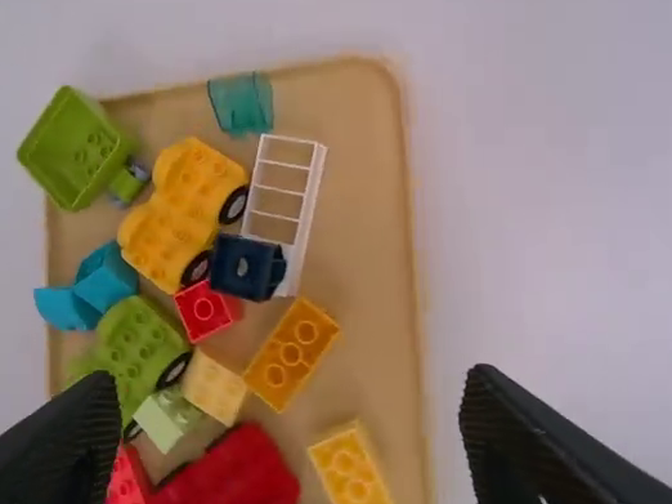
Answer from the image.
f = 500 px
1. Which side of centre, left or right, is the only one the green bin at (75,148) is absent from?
right
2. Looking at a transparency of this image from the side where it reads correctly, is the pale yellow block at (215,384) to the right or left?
left
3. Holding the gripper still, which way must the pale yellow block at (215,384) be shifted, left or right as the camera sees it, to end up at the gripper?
right
